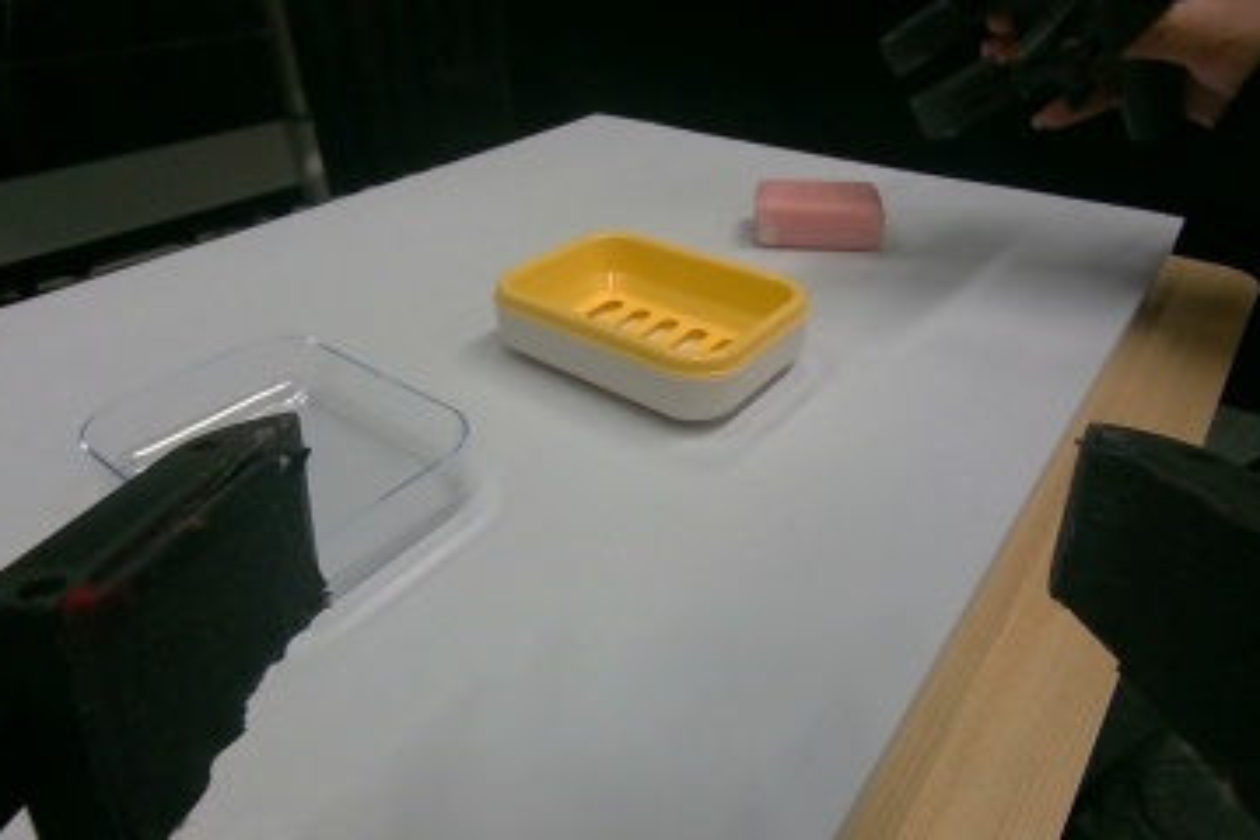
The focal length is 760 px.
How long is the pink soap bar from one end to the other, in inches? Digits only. 2.9
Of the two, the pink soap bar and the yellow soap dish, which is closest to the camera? yellow soap dish
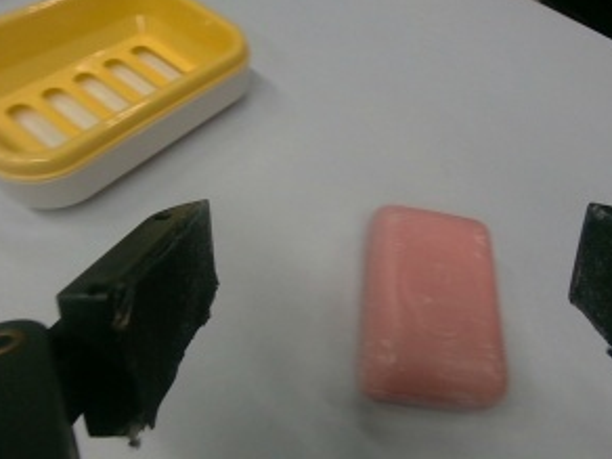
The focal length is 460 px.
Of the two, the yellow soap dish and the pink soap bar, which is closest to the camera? pink soap bar
